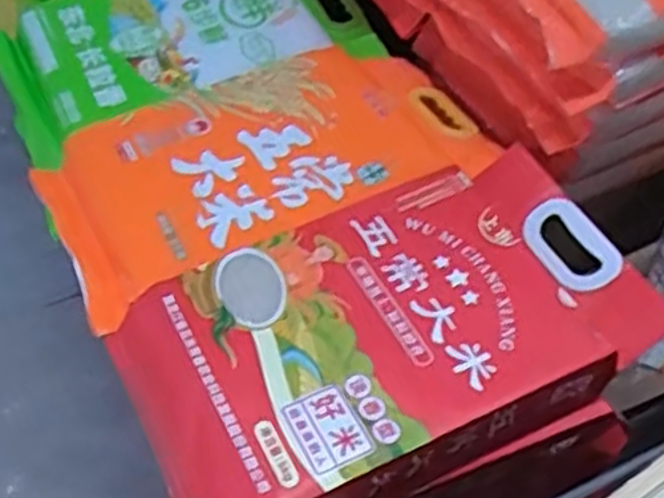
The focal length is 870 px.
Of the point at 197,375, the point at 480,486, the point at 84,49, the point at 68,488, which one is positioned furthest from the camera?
the point at 68,488

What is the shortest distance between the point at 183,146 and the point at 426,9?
356 mm

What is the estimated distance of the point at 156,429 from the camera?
28.80 inches

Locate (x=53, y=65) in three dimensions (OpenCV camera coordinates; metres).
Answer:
(-0.343, -0.226, 1.059)

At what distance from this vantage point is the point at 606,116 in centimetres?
85.7

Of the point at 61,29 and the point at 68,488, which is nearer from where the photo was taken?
the point at 61,29

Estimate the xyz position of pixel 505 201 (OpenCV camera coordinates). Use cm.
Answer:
(16.6, -4.6, 84.3)

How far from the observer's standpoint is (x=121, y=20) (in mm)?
1087

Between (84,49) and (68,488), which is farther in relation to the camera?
(68,488)

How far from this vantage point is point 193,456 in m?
0.698

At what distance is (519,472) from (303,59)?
52.7 cm

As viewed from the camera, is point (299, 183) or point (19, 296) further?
point (19, 296)

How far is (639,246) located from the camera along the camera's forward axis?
117.4 centimetres

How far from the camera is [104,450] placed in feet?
5.074

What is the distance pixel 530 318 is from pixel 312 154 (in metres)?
0.294

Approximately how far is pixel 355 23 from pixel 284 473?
68.0cm

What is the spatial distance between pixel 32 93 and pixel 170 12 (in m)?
0.204

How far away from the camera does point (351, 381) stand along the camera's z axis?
697mm

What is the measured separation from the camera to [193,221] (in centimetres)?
84.2

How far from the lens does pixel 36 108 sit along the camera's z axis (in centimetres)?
110.0

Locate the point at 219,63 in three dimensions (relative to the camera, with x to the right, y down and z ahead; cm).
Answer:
(-13.6, -22.4, 104.6)

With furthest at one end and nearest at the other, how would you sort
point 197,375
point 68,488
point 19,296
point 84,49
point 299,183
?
point 19,296, point 68,488, point 84,49, point 299,183, point 197,375

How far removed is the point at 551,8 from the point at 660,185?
1.219 ft
